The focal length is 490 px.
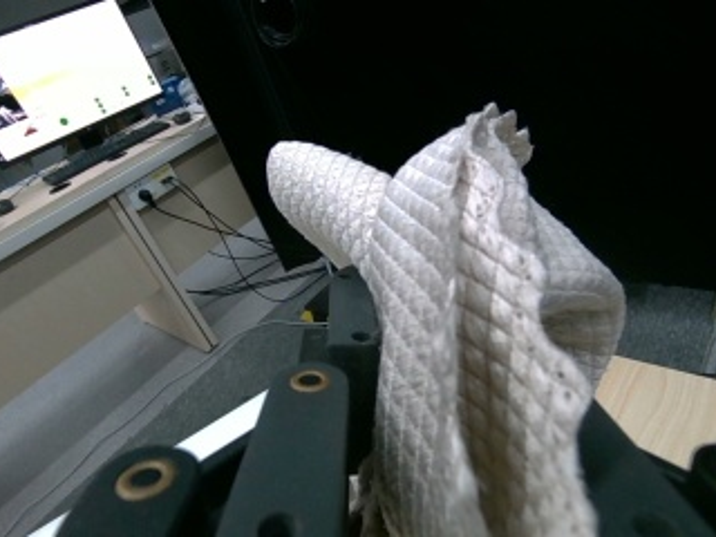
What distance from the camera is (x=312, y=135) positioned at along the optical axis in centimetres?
145.4

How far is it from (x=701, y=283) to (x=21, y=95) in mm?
2054

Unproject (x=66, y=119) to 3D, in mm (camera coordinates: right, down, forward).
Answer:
(-1019, -520, 1679)

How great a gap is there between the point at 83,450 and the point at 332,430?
190.9 centimetres

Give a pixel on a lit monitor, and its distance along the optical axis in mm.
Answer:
(39,72), 1593 mm

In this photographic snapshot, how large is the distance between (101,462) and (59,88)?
1.258 m

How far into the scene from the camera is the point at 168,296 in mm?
1709

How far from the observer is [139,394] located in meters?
1.777

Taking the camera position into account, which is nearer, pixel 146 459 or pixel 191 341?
pixel 146 459

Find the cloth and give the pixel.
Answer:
(486, 336)

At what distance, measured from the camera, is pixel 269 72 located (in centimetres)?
135.2

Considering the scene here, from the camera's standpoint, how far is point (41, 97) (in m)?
1.618

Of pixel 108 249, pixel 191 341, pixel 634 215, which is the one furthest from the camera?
pixel 191 341

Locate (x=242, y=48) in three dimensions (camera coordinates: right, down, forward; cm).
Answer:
(-31.6, -60.4, 132.5)

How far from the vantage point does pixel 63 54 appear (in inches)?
63.73

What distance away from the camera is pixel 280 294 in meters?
2.018

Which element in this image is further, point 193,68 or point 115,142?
point 115,142

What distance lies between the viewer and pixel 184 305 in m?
1.758

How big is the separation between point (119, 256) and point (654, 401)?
5.028ft
